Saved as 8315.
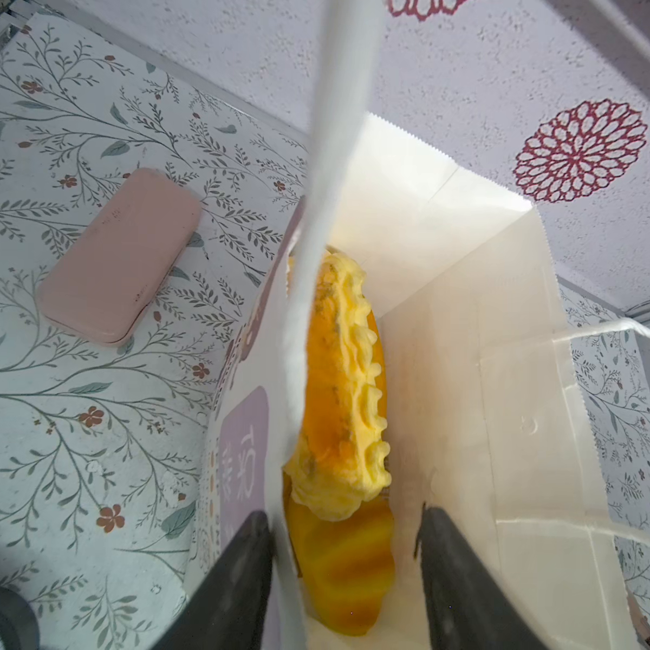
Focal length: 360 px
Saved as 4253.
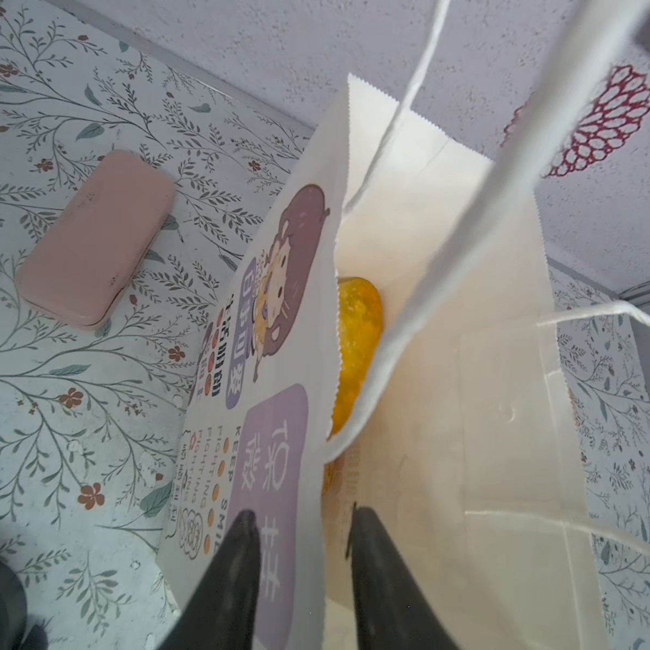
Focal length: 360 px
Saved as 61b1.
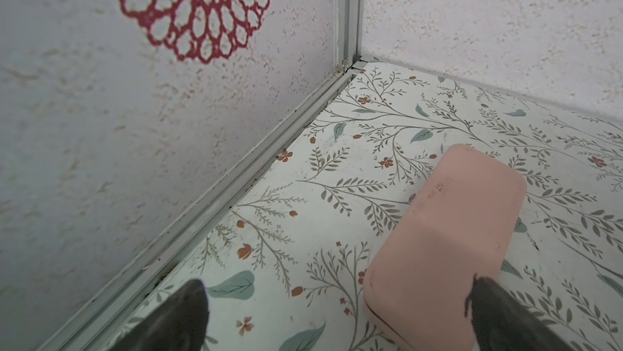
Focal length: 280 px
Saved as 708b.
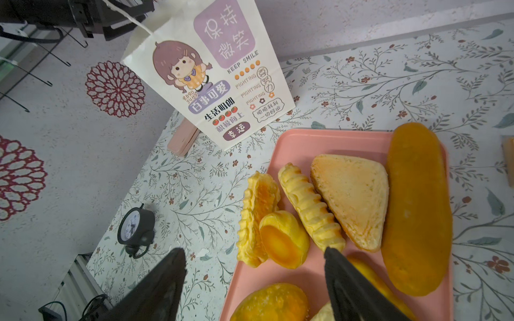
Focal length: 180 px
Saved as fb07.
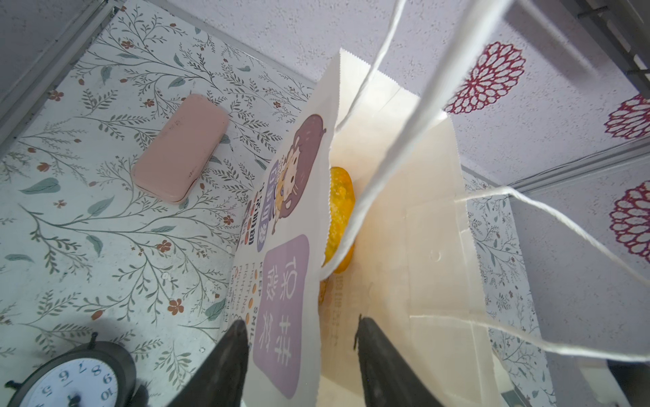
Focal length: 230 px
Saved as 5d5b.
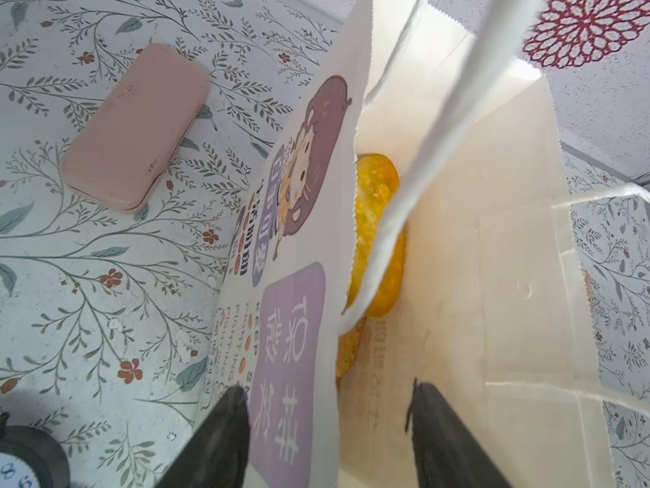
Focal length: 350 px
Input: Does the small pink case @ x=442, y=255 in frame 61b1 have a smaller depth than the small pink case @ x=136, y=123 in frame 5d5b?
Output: Yes
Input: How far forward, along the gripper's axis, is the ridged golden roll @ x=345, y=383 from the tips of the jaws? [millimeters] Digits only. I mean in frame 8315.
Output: 99
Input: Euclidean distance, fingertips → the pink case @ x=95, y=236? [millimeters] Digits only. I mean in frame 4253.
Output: 321
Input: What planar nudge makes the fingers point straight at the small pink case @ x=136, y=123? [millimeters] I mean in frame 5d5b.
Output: 182 to the left, then 5 up
